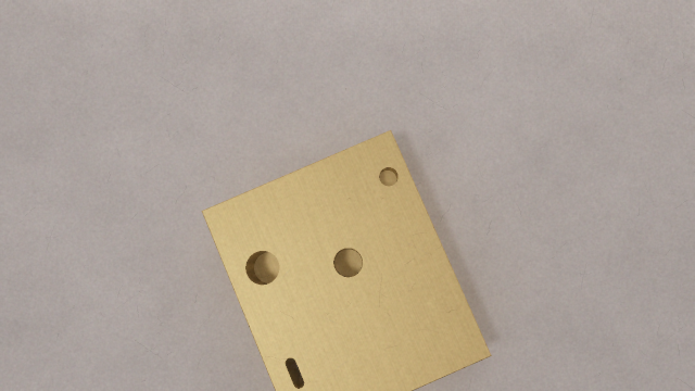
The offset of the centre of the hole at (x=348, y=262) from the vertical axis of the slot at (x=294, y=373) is 2.5 inches.
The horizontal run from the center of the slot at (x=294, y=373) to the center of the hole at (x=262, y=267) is 2.2 inches.
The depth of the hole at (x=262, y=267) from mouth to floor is 1.2 inches.
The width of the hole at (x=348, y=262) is 0.6 inches.
